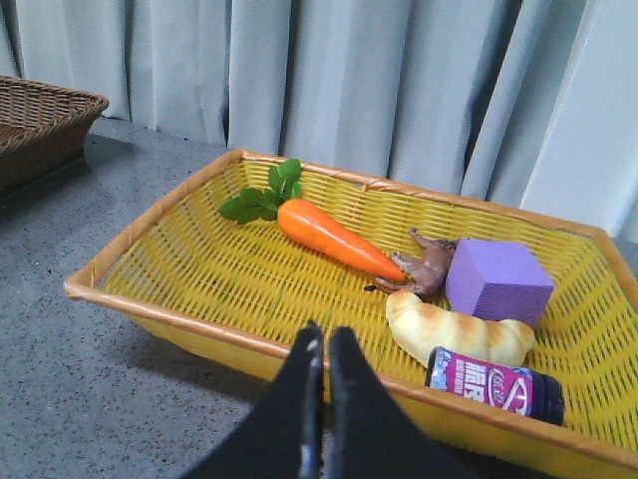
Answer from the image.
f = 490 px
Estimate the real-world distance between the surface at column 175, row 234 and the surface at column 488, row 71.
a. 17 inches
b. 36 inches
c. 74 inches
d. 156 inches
a. 17 inches

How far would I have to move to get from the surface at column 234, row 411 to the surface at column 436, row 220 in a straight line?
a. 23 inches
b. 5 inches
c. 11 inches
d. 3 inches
c. 11 inches

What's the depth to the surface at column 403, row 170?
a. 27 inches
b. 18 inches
a. 27 inches

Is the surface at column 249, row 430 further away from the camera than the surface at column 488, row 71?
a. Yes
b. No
b. No

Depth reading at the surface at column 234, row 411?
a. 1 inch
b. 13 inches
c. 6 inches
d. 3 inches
b. 13 inches

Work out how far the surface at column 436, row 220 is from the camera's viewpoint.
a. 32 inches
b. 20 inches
b. 20 inches

